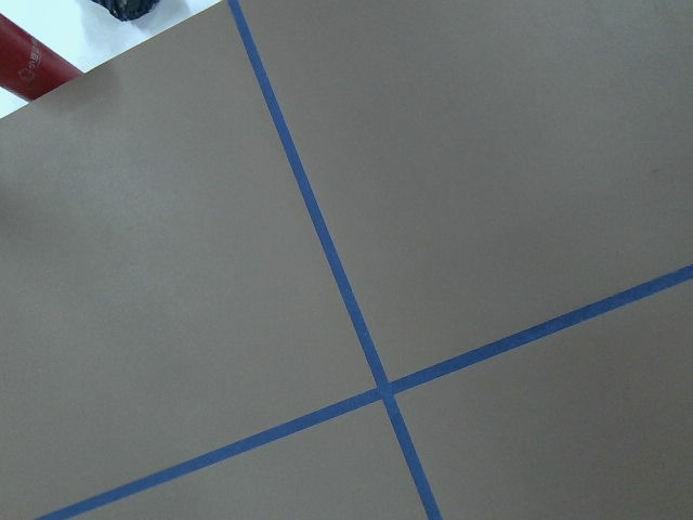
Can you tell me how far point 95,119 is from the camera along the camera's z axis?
49.0cm

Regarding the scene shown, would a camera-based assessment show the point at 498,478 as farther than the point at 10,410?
No

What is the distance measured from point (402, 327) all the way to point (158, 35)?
1.203 feet

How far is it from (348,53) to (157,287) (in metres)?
0.269

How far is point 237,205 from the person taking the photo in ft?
1.466

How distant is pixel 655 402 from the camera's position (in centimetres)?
36.1

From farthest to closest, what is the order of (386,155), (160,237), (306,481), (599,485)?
(160,237), (386,155), (306,481), (599,485)

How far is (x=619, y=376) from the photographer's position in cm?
36.8

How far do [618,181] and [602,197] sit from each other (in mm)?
18

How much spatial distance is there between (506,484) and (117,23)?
0.639 meters

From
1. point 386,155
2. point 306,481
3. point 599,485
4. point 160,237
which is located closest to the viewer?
point 599,485

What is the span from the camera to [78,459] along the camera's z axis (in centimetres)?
44.1

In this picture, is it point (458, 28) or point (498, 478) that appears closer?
point (498, 478)

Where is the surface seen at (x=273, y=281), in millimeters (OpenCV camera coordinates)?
(-63, 15, 430)

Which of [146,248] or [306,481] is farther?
[146,248]

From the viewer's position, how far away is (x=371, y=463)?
392 mm

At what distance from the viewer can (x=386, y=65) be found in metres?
0.440

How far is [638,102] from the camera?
39.4cm

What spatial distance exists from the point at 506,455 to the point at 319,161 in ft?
0.914

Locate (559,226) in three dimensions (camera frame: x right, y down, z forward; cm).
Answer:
(16.5, -2.8, 39.2)

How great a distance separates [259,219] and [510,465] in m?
0.281

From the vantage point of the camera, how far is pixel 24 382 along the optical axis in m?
0.462

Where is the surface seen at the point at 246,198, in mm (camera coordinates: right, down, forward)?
(-89, -57, 446)
